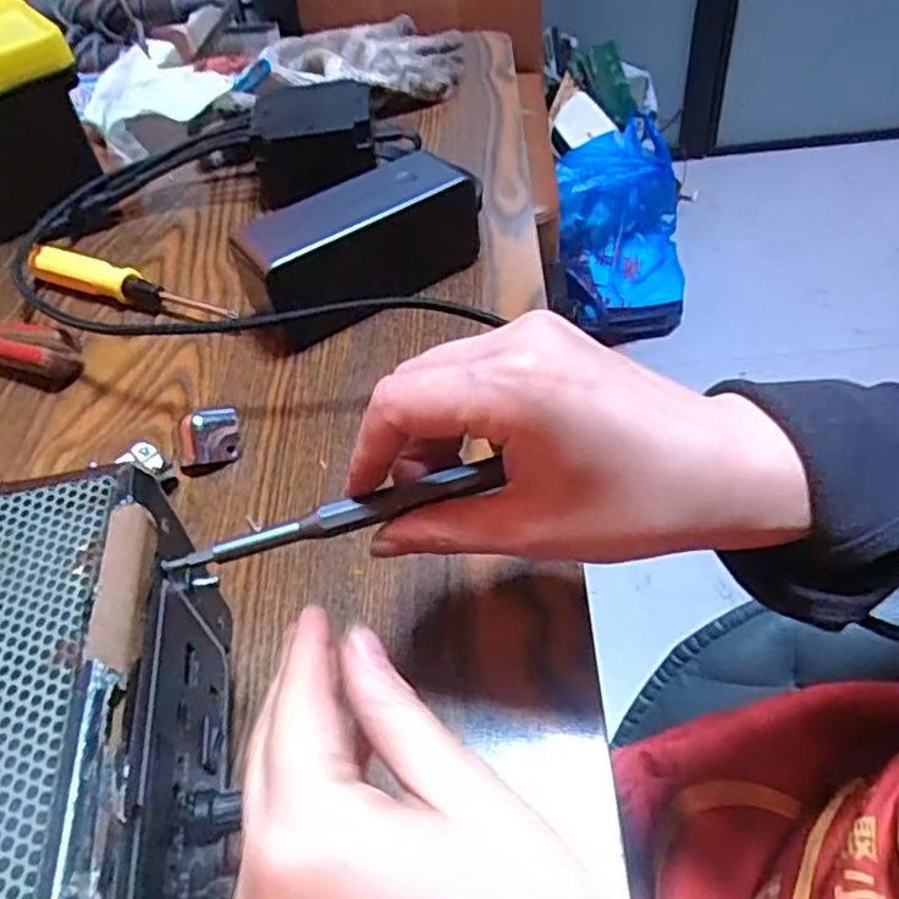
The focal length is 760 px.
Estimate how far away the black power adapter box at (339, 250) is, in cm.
43.3
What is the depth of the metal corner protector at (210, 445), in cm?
35.8
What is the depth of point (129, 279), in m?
0.450
